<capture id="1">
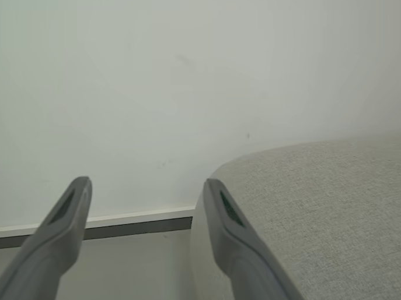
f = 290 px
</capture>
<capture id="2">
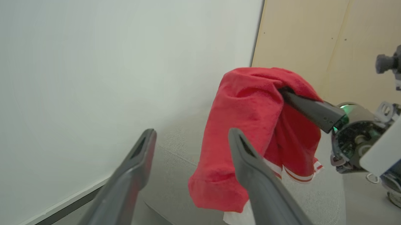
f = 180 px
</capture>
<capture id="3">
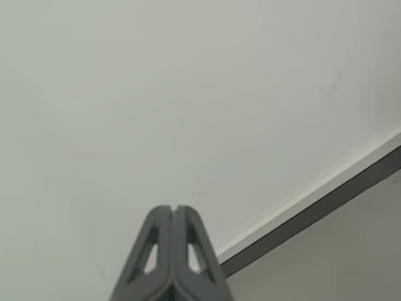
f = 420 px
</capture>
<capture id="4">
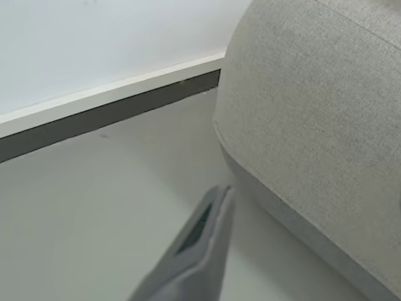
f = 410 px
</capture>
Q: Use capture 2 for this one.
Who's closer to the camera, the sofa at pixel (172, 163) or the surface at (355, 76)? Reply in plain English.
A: That's the sofa at pixel (172, 163).
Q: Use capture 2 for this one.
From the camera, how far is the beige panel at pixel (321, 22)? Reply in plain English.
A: The depth is 116.5 cm.
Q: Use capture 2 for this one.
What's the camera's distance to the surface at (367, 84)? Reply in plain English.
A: It's roughly 114.4 cm from the lens.
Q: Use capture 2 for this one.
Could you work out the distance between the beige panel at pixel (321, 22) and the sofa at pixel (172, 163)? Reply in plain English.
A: They're about 129.4 cm apart.
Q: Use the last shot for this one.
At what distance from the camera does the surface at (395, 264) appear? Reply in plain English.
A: 37.5 cm.
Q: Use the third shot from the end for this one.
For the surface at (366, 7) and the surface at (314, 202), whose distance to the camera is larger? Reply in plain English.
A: That's the surface at (366, 7).
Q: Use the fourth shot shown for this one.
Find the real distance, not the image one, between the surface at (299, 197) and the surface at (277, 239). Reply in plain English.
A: Best guess: 10.7 cm.
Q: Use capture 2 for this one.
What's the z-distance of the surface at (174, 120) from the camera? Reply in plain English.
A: Roughly 95.5 cm from the viewpoint.
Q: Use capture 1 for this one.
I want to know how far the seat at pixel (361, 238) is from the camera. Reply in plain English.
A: I'd say 25.9 cm.
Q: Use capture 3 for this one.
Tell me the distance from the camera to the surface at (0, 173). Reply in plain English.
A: 66.9 cm, roughly.
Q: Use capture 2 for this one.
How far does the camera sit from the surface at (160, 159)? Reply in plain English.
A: Maybe 51.5 cm.
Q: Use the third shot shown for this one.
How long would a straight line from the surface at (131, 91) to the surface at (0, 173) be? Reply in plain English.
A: My estimate is 26.6 cm.
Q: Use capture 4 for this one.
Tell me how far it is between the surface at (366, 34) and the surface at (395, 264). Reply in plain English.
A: 22.4 cm
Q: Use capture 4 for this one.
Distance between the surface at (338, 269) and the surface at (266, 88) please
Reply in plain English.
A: Somewhere around 24.2 cm.
